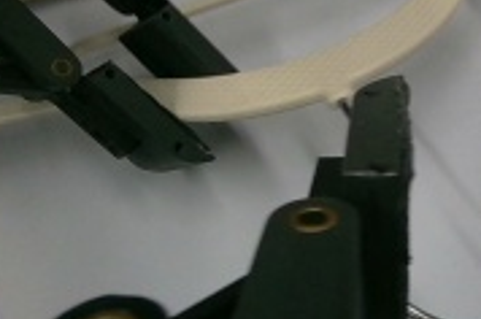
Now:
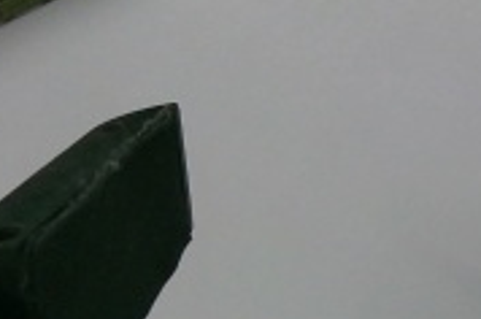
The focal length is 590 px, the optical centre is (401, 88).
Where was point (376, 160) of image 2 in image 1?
out of view
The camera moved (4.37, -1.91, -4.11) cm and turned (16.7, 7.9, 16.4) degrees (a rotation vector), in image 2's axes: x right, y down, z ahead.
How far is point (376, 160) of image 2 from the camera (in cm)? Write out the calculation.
Match in image 1: out of view, so can't triangulate
Depth: about 28.2 cm
